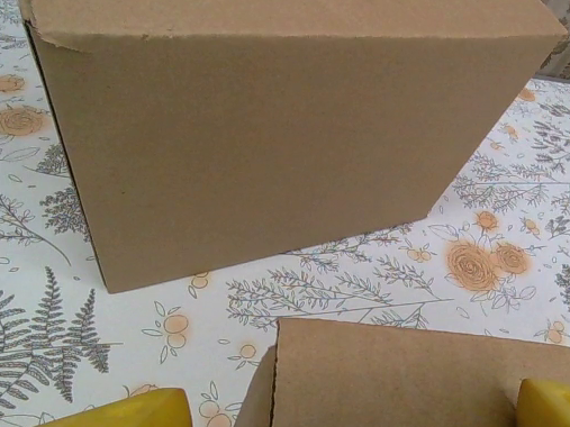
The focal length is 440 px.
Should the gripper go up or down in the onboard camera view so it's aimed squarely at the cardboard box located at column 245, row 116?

Up.

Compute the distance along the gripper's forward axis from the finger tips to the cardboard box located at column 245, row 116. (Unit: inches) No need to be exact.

Approximately 4 inches.

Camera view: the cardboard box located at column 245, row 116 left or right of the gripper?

Left.

